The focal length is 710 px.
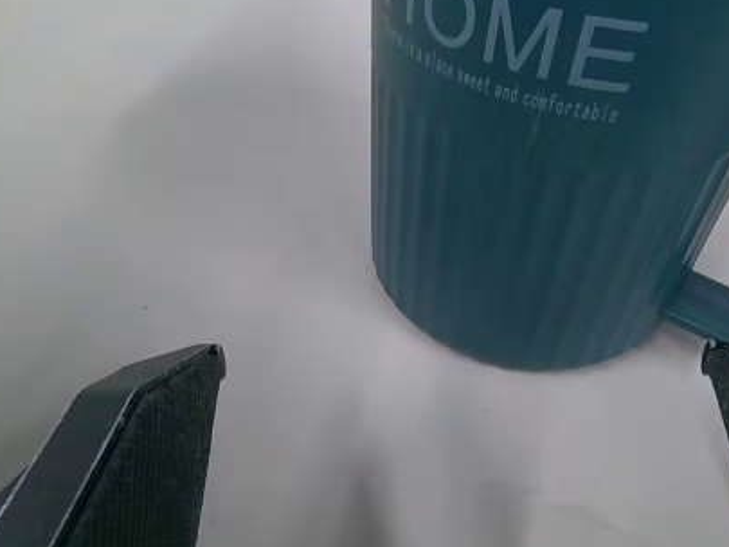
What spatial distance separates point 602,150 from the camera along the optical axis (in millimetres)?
104

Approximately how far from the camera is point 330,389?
140 millimetres

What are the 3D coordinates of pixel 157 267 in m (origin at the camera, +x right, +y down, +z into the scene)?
(-0.048, -0.001, 0.167)

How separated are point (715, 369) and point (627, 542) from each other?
0.134ft

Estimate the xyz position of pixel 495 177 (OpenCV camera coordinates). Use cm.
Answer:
(2.1, -1.5, 11.4)

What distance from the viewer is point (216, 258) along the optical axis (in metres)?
0.169

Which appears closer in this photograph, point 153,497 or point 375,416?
point 153,497

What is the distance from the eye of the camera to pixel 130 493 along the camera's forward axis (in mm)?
68

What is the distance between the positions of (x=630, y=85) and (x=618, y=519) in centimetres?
7.4

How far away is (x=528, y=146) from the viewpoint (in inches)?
4.21

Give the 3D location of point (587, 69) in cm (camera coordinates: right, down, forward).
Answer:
(3.0, -2.7, 9.6)

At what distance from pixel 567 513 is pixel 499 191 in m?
0.058

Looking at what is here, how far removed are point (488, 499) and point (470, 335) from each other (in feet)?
0.115

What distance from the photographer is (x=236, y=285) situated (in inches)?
6.41

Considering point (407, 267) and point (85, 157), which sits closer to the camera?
point (407, 267)

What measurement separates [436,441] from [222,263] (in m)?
0.068

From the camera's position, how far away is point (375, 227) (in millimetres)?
161

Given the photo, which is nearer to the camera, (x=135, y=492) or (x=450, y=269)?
(x=135, y=492)

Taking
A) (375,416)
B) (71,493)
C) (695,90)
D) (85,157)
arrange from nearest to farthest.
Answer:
(71,493) < (695,90) < (375,416) < (85,157)

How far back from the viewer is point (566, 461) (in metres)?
0.129

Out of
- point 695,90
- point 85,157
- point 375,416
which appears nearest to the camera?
point 695,90

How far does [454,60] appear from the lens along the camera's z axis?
0.341ft

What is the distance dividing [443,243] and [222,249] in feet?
0.203
